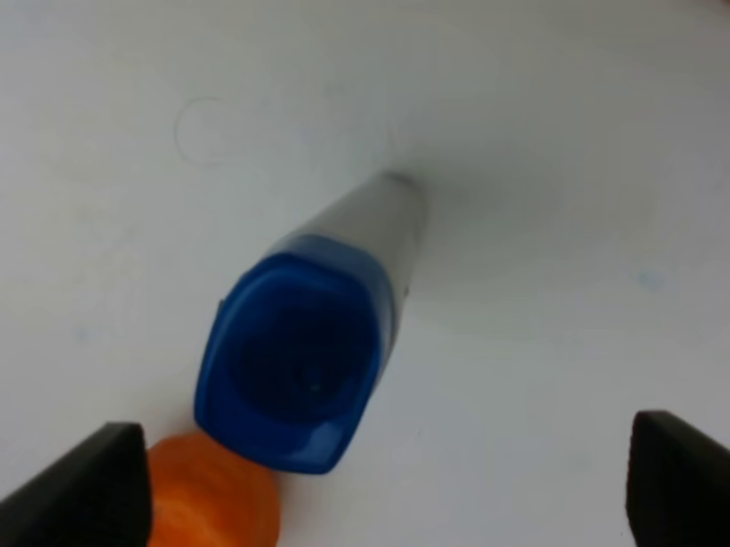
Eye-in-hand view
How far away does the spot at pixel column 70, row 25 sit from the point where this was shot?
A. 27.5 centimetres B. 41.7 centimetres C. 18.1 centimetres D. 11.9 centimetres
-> A
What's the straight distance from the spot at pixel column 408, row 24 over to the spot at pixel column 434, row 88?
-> 2.7 centimetres
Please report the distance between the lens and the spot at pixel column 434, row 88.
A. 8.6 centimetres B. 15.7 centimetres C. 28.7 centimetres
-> C
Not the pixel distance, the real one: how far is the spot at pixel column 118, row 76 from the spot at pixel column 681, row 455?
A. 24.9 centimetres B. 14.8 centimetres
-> A
